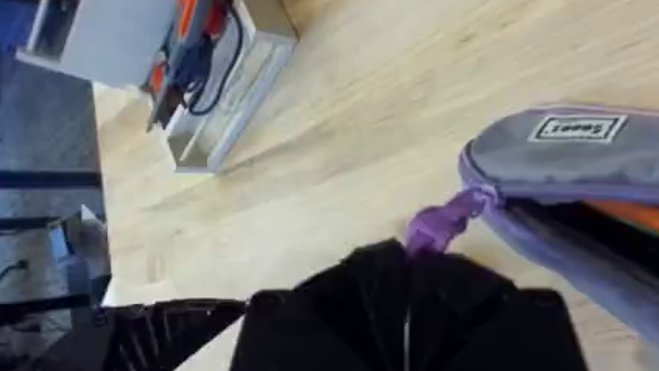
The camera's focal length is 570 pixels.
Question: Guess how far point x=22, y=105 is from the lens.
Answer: 471.1 cm

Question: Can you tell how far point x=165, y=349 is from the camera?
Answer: 28.7 cm

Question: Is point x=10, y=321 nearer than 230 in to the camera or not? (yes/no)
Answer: Yes

